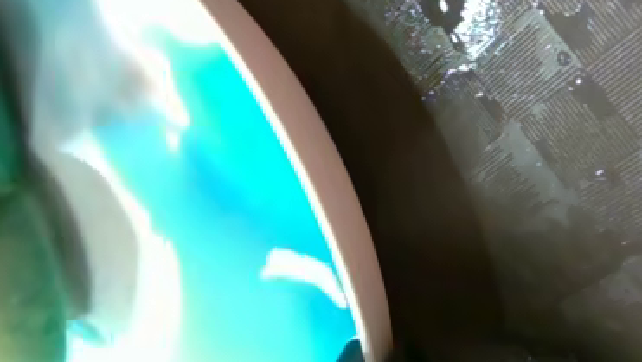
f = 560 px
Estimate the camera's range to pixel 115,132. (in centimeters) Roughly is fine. Around 13 centimeters.
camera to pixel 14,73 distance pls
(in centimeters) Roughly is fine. 14 centimeters from the camera.
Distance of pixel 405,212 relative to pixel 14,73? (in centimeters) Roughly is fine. ~10 centimeters
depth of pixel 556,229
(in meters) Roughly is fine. Roughly 0.08 meters.
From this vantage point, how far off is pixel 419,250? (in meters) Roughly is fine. Roughly 0.10 meters.
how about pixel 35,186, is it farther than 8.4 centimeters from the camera Yes.
